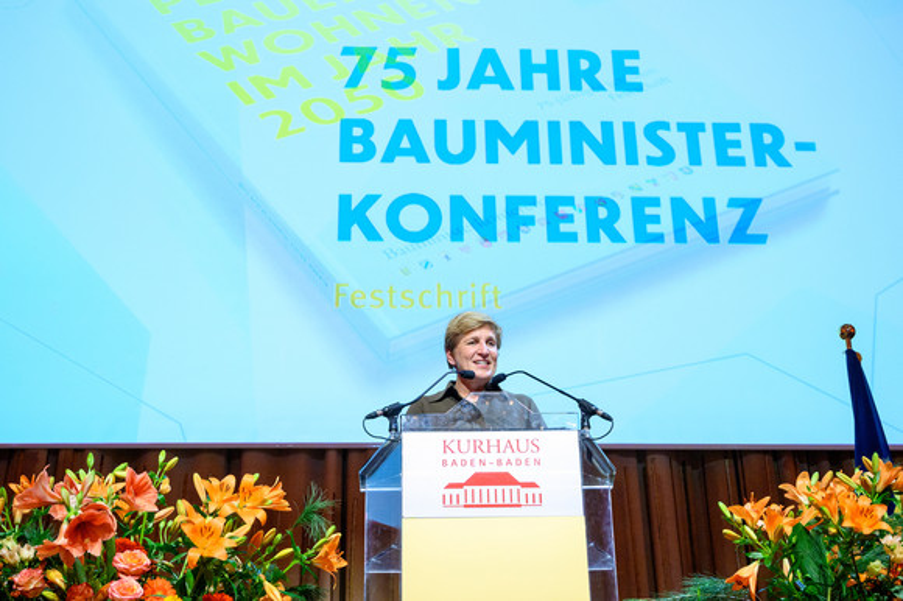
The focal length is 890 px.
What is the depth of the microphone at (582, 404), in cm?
163.6
